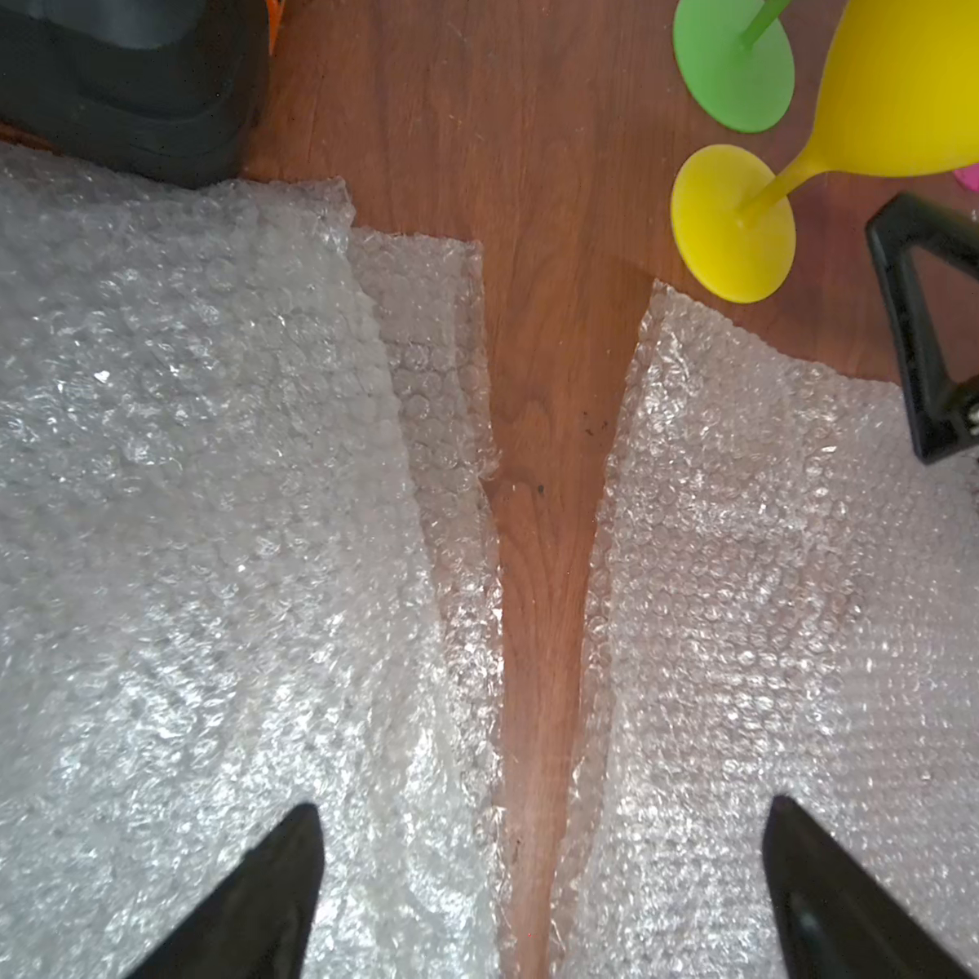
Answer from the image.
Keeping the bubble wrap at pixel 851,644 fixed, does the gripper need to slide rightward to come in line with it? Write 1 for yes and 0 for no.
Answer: 1
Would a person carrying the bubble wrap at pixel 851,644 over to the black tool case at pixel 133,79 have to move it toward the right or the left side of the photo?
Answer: Left
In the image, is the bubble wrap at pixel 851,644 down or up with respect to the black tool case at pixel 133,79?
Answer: Down
